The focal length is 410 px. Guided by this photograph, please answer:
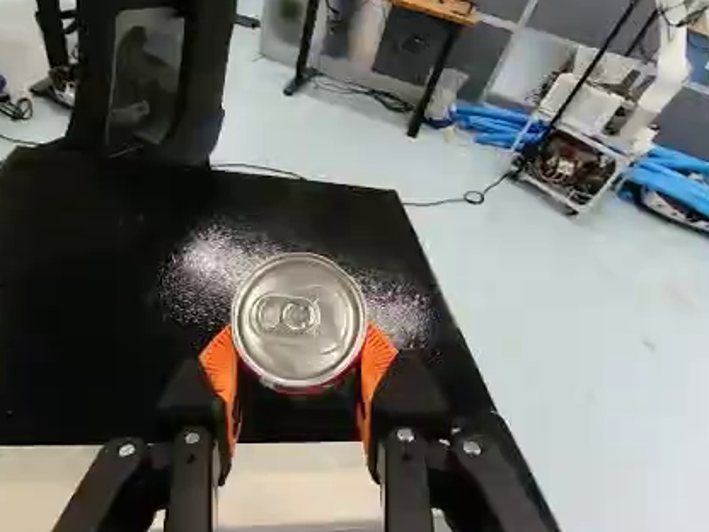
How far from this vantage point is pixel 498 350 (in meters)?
1.604

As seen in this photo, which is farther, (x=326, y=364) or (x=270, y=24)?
(x=270, y=24)

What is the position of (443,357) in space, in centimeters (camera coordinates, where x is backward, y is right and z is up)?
(-38.5, 7.9, -8.3)

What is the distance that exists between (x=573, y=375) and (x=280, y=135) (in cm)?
180.5

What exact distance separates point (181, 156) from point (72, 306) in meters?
0.482

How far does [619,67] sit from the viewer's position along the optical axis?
241.5cm

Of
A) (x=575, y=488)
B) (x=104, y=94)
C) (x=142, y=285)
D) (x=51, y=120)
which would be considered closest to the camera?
(x=142, y=285)

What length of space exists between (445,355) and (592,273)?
208.7 cm

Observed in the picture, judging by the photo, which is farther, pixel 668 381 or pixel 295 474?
pixel 668 381

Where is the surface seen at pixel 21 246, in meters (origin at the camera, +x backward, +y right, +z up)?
(-0.330, -0.301, 0.018)

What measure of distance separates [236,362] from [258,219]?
309mm

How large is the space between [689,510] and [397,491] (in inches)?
67.90

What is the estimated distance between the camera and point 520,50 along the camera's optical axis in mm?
2818

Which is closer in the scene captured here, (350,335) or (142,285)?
(350,335)

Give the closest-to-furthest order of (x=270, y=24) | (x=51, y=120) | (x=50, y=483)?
(x=50, y=483), (x=51, y=120), (x=270, y=24)

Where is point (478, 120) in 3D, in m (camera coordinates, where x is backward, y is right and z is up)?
(-2.944, 0.825, 0.993)

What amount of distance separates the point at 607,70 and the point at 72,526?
2.948 m

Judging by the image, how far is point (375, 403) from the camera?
139mm

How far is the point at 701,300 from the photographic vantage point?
7.509ft

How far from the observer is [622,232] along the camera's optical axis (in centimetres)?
259.2

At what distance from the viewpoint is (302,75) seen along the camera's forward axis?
9.137 ft

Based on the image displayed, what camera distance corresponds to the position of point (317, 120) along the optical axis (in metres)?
2.582

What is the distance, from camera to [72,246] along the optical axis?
348 mm
